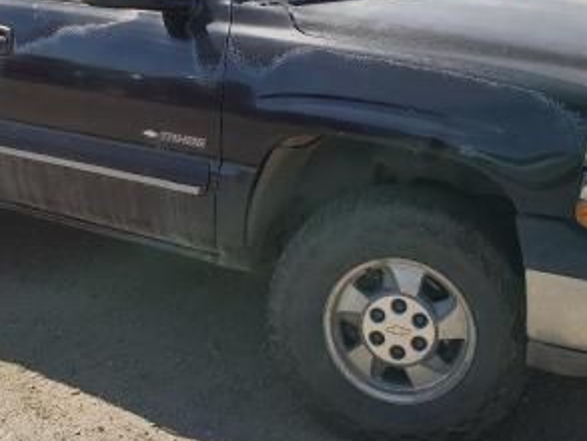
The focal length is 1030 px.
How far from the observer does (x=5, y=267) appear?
5.04 m

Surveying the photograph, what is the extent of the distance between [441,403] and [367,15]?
4.22 feet

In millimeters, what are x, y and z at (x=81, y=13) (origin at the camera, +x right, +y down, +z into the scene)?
(-801, -781, 3809)

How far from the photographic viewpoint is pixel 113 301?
183 inches

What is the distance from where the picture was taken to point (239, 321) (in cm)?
446

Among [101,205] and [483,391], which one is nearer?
[483,391]

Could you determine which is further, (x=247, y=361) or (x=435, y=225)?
(x=247, y=361)

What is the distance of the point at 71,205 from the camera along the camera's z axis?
158 inches

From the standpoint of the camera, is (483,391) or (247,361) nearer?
(483,391)

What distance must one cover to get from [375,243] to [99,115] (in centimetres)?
120

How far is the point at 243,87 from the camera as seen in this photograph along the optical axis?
341cm

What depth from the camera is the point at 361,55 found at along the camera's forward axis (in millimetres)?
3205

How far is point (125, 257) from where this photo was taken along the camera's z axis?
5189mm

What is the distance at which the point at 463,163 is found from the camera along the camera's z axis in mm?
3070

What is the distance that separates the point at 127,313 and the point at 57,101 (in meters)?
1.09

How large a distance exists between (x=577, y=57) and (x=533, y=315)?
2.56 feet

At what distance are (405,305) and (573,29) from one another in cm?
106

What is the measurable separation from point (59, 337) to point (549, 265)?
7.08ft

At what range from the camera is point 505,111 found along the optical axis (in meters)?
2.97

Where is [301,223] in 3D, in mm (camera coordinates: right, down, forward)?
(28, 9, 3720)

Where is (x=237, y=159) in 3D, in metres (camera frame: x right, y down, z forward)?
(-0.19, -0.21, 3.48)
